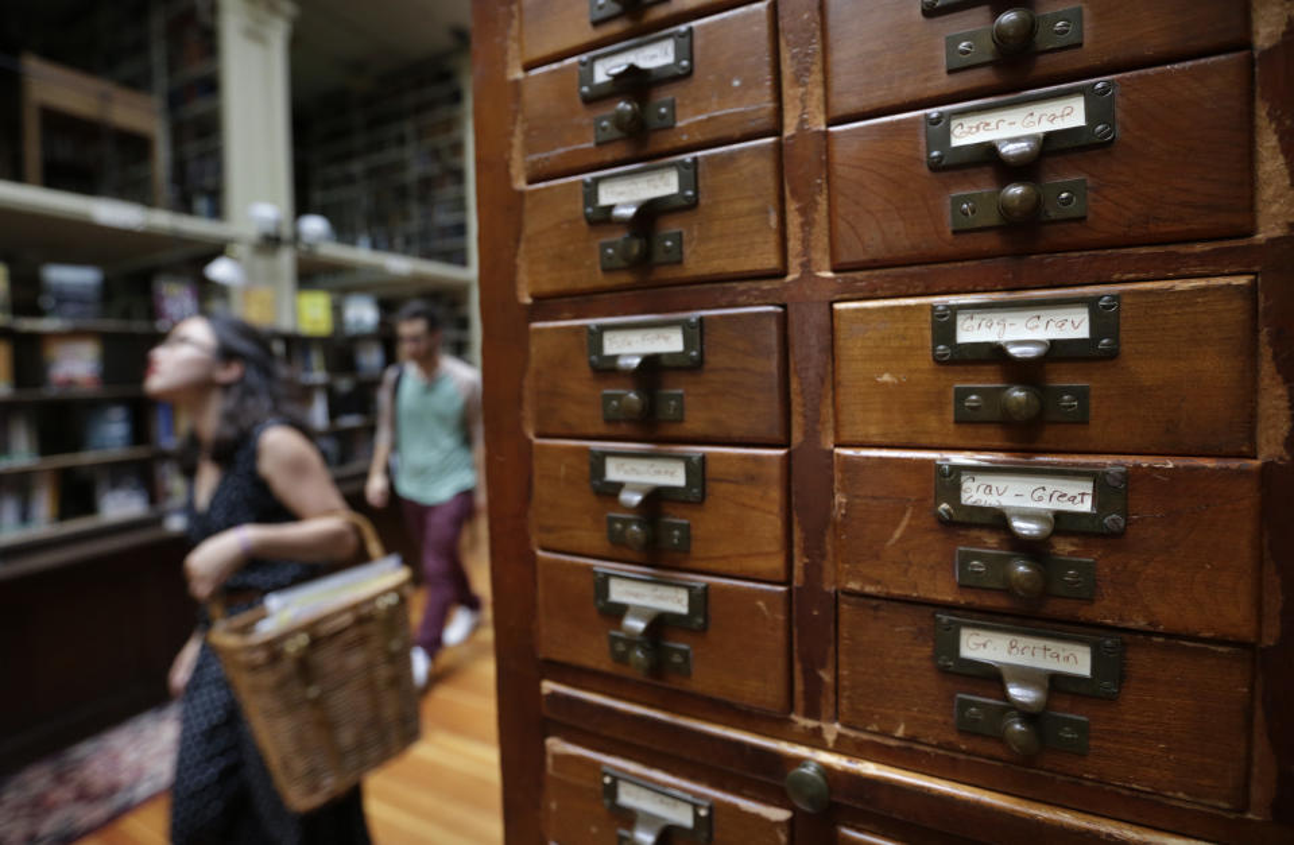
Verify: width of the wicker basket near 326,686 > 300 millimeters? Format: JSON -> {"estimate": true}
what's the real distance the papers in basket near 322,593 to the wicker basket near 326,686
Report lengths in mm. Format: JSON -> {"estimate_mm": 131}
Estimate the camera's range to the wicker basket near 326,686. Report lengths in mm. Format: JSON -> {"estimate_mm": 1131}
